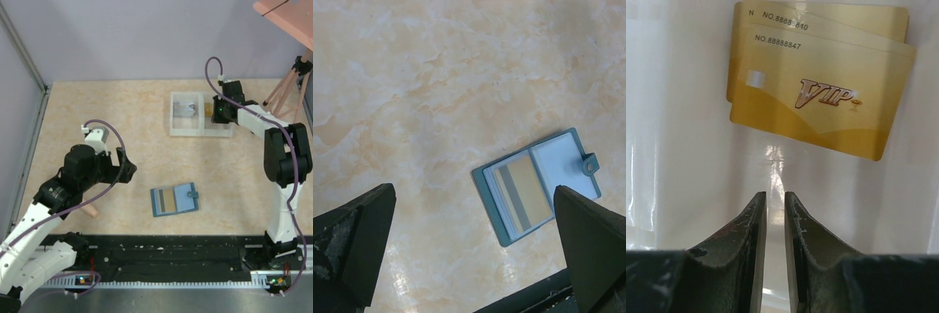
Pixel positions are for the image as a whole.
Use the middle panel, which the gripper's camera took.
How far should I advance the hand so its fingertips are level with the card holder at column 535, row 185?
About 12.5 cm.
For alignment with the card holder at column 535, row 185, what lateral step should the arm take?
Right by 8.2 cm.
